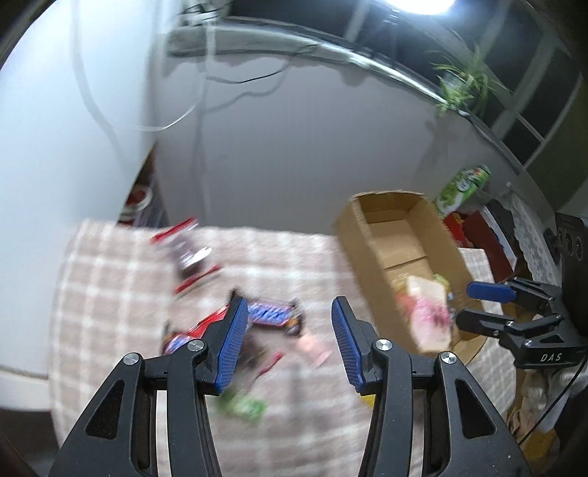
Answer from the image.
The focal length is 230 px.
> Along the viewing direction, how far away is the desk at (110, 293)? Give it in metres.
about 0.192m
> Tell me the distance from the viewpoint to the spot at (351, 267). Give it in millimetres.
about 290mm
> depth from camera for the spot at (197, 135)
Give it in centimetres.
about 54.3cm
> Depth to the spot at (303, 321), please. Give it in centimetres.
about 23.6cm
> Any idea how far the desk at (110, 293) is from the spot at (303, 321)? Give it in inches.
about 8.8in
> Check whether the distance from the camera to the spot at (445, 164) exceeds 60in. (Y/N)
N
